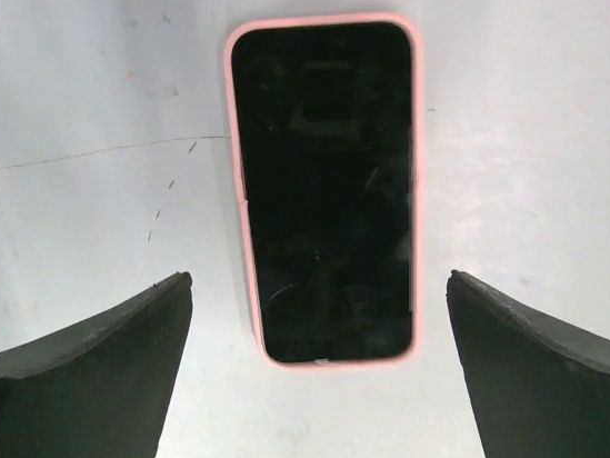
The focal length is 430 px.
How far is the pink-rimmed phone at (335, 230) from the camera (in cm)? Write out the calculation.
Physical size ≈ 15.0 cm
Endpoints: (320, 17), (346, 366)
Size in the image = √((346 − 320)² + (366 − 17)²) = 350 px
Depth = focal length × physical size ÷ size in the image = 430 × 15.0 ÷ 350 = 18.4 cm
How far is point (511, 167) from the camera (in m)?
0.184
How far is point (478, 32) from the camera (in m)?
0.168
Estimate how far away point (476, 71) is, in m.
0.172
